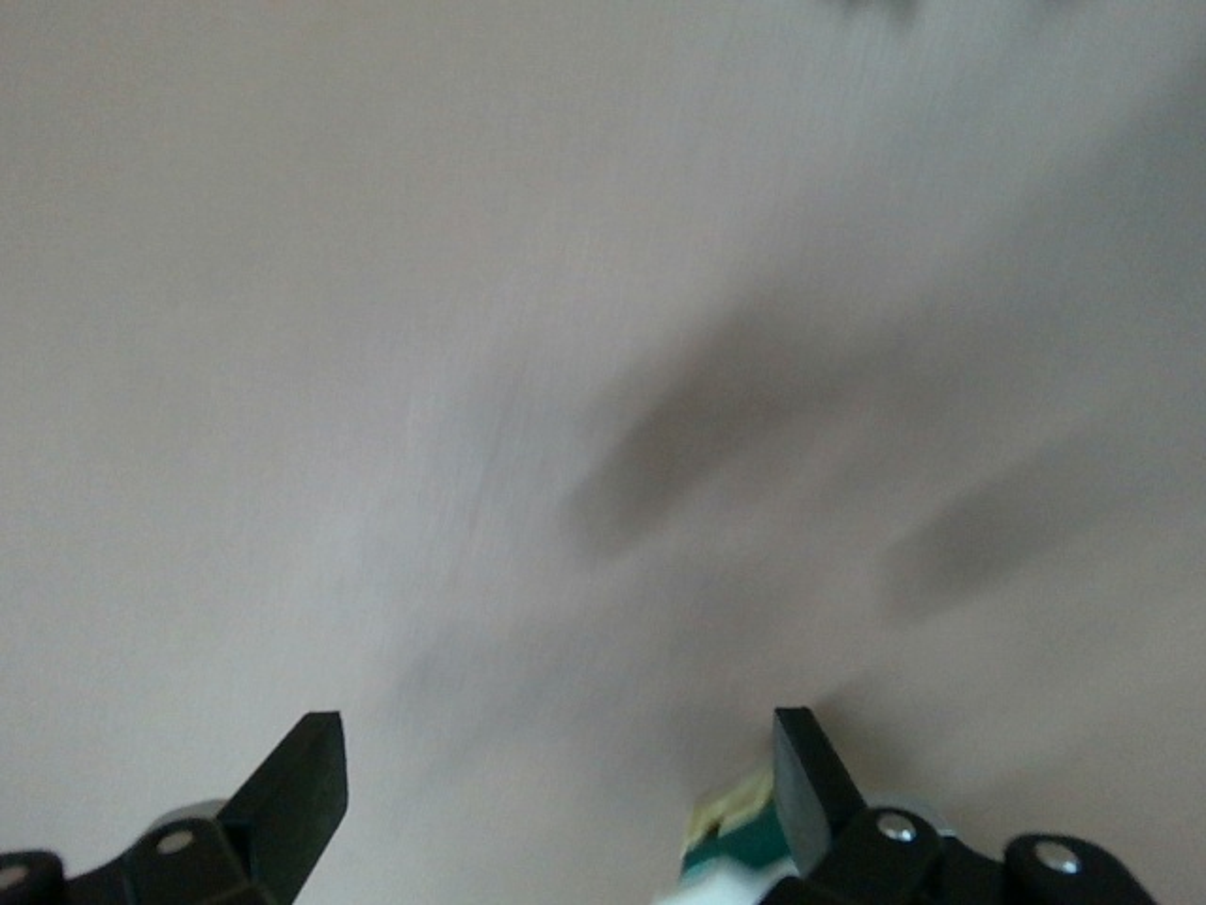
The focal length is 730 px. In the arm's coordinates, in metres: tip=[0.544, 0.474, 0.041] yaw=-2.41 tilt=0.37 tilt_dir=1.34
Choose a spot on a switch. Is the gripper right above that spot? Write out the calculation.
Switch: pixel (726, 849)
Where the gripper would land: (611, 626)
Offset right in the image ≈ 0.037 m
Offset up in the image ≈ -0.048 m
Image right, in the arm's axes = (cos(yaw), sin(yaw)) = (cos(-2.41), sin(-2.41)) = (-0.744, -0.668)
Image up, in the arm's axes = (-sin(yaw), cos(yaw)) = (0.668, -0.744)
Move = offset right * image right + offset up * image up = 0.037 * (-0.744, -0.668) + (-0.048) * (0.668, -0.744) = (-0.060, 0.011) m
New position = tip + move = (0.544, 0.474) + (-0.060, 0.011) = (0.484, 0.485) m
Distance to move = sqrt((-0.060)^2 + 0.011^2) = 0.061 m
Lined up (within 0.02 m)? 0.061 >= 0.02, so no
